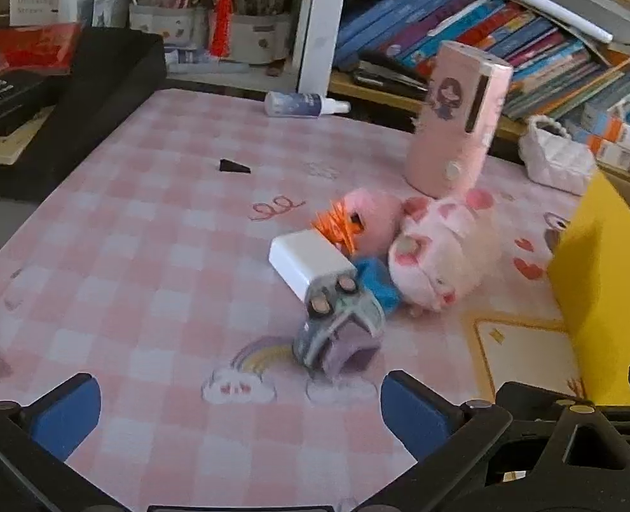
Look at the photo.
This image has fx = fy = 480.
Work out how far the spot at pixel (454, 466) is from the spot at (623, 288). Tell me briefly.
Just about 0.322 meters.

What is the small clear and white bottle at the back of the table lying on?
It is lying on the pink and white checked table covering.

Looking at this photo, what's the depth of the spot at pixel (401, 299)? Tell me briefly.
Its depth is about 0.342 meters.

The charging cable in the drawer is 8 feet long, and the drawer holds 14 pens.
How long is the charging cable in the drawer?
The charging cable in the drawer is 8 feet long.

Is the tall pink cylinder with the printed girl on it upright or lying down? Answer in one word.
Upright

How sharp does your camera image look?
Somewhat soft and grainy

